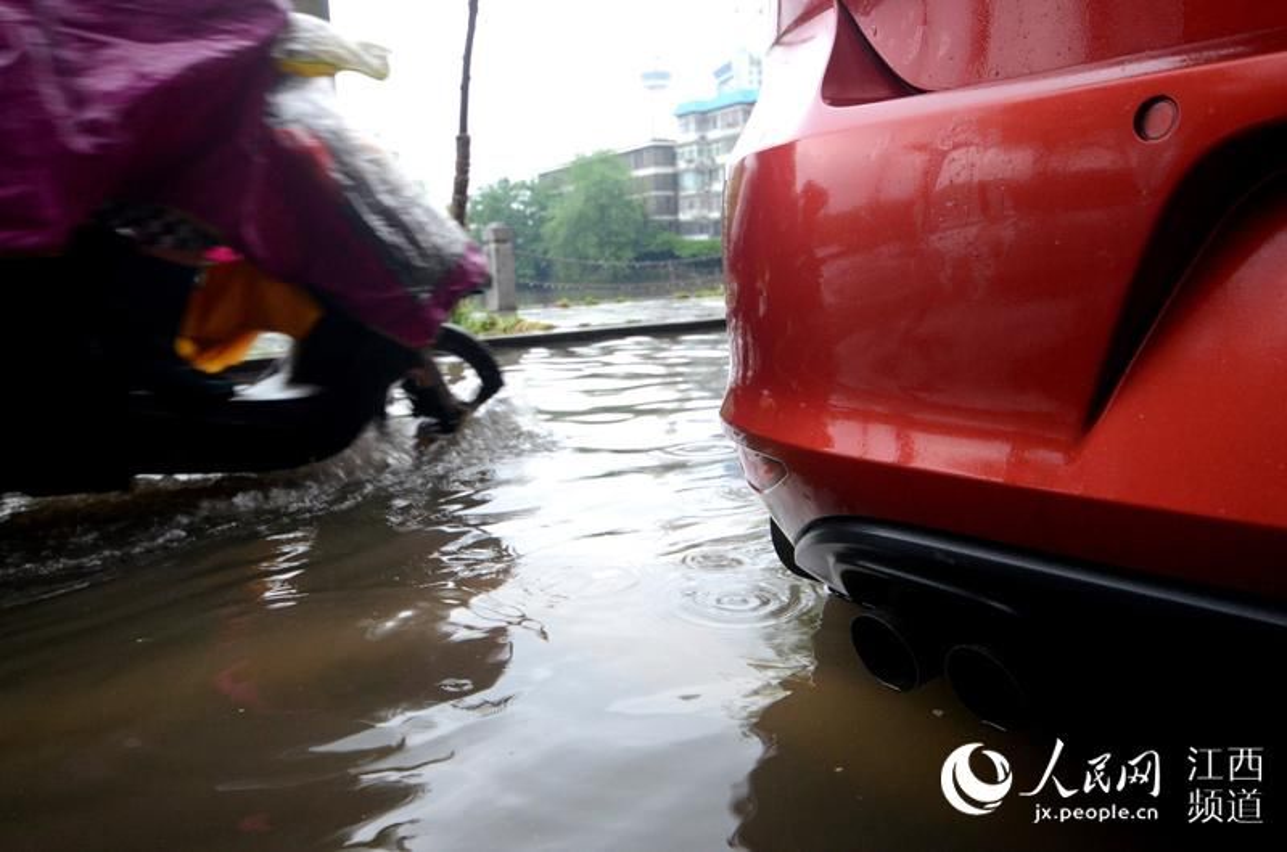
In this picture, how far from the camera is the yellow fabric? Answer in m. 3.28 meters
